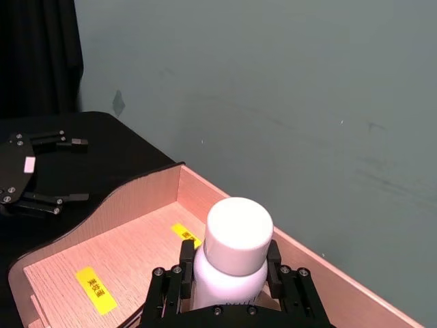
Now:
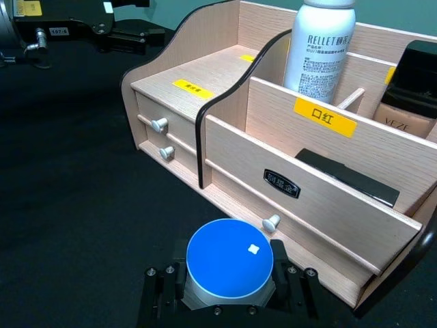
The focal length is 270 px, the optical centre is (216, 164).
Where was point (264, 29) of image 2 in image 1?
[201, 201]
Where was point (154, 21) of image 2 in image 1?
[121, 118]
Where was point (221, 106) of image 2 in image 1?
out of view
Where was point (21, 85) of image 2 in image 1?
out of view
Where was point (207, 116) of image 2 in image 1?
out of view
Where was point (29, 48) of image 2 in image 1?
out of view
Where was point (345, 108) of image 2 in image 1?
out of view
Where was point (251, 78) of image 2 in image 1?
hidden
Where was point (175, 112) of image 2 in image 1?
out of view
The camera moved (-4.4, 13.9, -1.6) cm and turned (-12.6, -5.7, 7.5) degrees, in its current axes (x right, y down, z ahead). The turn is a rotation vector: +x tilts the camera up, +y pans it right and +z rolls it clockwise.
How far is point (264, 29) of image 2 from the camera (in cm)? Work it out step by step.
Same point in image 1: (201, 201)
Lens distortion: small
Without the rotation = (201, 201) rotated by (12.6, 5.7, -7.5) degrees = (229, 141)
Disparity in y = 141 - 29 = 112 px
Pixels from centre = 141 - 164 = -23 px
Depth = (focal length · move down - pixels from centre · move ahead) / disparity = (270 · 13.9 - (-23) · (-1.6)) / 112 = (3753 - 36.8) / 112 = 3716.2 / 112 = 33.2 cm
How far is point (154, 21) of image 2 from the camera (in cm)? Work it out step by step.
Same point in image 1: (121, 118)
Lens distortion: small
Without the rotation = (121, 118) rotated by (12.6, 5.7, -7.5) degrees = (136, 68)
Disparity in y = 68 - 21 = 47 px
Pixels from centre = 68 - 164 = -96 px
Depth = (focal length · move down - pixels from centre · move ahead) / disparity = (270 · 13.9 - (-96) · (-1.6)) / 47 = (3753 - 153.6) / 47 = 3599.4 / 47 = 76.6 cm
